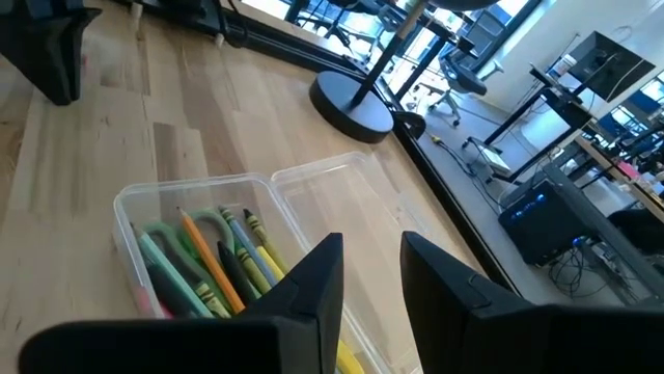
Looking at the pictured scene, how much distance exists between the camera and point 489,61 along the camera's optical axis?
426.2cm

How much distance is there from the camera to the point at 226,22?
51.2cm

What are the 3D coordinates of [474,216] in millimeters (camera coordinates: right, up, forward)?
(1085, -227, 2665)

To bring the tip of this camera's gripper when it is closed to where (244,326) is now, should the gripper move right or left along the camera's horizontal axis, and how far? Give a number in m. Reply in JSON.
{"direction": "left", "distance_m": 0.020}

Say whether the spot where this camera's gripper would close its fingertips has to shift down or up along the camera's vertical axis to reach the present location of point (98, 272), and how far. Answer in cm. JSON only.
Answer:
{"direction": "down", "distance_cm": 3.5}

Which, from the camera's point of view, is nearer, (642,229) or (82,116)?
(82,116)

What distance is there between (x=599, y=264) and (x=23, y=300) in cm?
324.4

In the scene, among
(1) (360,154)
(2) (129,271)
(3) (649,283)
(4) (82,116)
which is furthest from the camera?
(3) (649,283)

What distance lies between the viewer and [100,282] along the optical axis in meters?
0.208

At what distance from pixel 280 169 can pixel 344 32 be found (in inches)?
144.93

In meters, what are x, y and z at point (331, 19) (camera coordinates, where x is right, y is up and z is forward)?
(-0.067, 1.737, 3.450)

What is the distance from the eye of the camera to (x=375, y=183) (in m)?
0.467

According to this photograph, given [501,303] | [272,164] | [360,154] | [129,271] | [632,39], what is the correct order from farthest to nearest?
1. [632,39]
2. [360,154]
3. [272,164]
4. [129,271]
5. [501,303]

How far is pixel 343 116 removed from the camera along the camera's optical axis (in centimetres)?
50.6

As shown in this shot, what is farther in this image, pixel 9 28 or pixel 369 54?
pixel 369 54

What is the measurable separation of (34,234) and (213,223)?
0.110 metres

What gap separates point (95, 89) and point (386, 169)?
368 mm

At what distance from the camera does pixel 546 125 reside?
11.883 feet

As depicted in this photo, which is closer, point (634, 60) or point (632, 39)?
point (634, 60)

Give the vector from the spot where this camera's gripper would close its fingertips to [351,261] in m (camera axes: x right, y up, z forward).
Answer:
(0.003, -0.056, 0.232)

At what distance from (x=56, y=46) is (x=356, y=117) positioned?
0.358 metres

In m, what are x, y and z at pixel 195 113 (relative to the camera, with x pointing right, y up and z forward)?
(-0.154, 0.080, 0.362)

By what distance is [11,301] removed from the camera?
0.591 feet

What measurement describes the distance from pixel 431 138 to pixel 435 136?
0.290ft

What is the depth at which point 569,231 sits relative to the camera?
2.394 meters

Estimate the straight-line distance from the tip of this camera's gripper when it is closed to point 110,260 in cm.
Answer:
19.7

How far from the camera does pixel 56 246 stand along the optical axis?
208mm
